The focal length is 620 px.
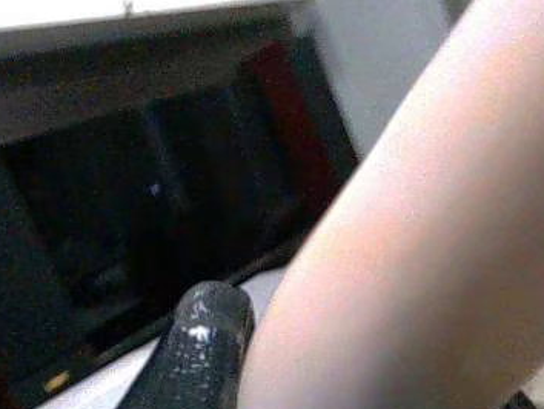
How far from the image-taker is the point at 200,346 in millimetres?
68

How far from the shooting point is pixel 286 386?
6.1 cm

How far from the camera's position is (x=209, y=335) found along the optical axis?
2.76 inches

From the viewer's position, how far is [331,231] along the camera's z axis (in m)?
0.063

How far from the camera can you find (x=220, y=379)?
2.55 inches

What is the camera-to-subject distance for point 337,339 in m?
0.058

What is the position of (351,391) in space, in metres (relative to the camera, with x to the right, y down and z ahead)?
(0.007, 0.018, 0.058)

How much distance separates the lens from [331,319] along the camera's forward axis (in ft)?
0.194

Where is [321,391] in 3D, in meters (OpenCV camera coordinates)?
(0.005, 0.018, 0.059)

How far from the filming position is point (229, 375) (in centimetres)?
6.6

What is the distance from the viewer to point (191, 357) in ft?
0.218

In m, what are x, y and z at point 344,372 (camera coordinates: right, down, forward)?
(0.007, 0.016, 0.058)
